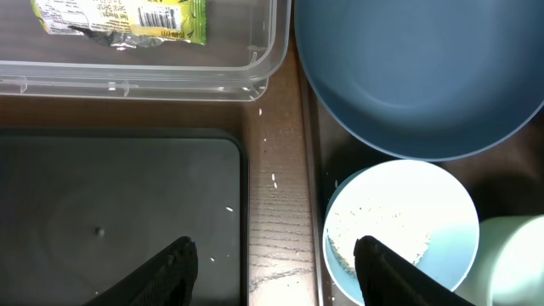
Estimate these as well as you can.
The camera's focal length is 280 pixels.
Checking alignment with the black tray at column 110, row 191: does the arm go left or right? left
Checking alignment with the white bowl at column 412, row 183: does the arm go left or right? right
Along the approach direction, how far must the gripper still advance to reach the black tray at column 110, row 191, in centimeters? 13.0cm
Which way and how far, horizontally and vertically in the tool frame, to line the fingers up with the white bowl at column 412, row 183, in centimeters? 11.5cm to the right / 5.0cm down
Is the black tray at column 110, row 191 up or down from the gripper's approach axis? down
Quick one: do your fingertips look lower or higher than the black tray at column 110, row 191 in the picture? lower
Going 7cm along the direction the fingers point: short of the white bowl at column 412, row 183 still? yes
